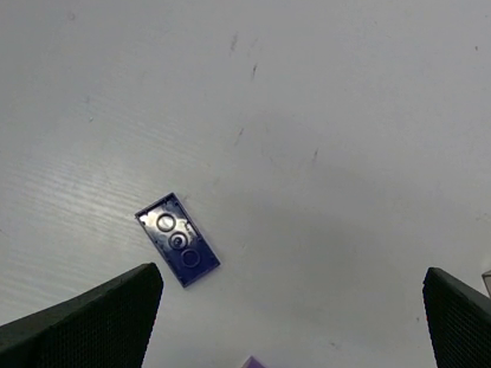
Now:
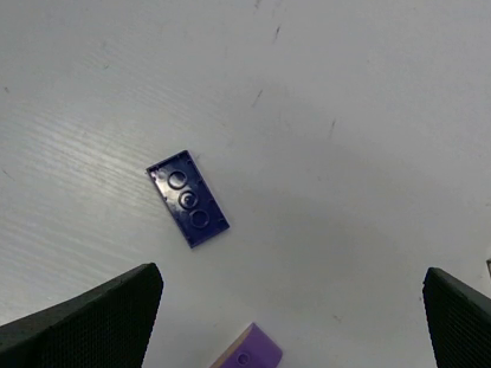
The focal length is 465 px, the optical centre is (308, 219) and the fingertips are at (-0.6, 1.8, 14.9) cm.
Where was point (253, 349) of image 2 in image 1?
out of view
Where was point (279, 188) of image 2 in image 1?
[267, 221]
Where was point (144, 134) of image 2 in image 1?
[132, 180]
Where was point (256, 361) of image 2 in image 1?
out of view
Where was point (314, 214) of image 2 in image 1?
[303, 242]
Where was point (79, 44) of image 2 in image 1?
[64, 101]
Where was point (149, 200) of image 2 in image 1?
[140, 244]
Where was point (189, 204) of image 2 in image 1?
[179, 245]
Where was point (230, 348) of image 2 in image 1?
out of view
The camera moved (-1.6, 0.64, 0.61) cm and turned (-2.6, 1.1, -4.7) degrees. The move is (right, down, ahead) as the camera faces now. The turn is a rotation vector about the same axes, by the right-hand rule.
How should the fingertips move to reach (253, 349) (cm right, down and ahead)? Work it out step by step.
Match in image 1: out of view, so can't triangulate
Depth by eye ≈ 32.2 cm
Right of the camera = (x - centre x) × depth / focal length = (253 - 308) × 32.2 / 465 = -3.8 cm
Down from the camera = (y - centre y) × depth / focal length = (349 - 219) × 32.2 / 465 = 9.0 cm
Offset = (right, down, depth) - fingertips = (-3.8, 9.0, 32.2) - (-0.6, 1.8, 14.9) = (-3.2, 7.2, 17.3) cm
Is that point where the fingertips would close? no
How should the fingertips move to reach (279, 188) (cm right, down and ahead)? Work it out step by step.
Match in image 1: (267, 221)
Lens distortion: small
With the camera's turn undone = (267, 221) rotated by (2.6, -1.1, 4.7) degrees = (259, 196)
Shift in x = 259 - 279 = -20 px
Pixels from centre = 259 - 308 = -49 px
Depth = (focal length × move right - pixels from centre × move ahead) / shift = (465 × (-1.6) - (-49) × 0.61) / (-20) = (-744 - (-29.89)) / (-20) = -714.11 / (-20) = 35.7 cm
Right of the camera = (x - centre x) × depth / focal length = (279 - 308) × 35.7 / 465 = -2.2 cm
Down from the camera = (y - centre y) × depth / focal length = (188 - 219) × 35.7 / 465 = -2.4 cm
Offset = (right, down, depth) - fingertips = (-2.2, -2.4, 35.7) - (-0.6, 1.8, 14.9) = (-1.6, -4.2, 20.8) cm
Is that point where the fingertips would close? no
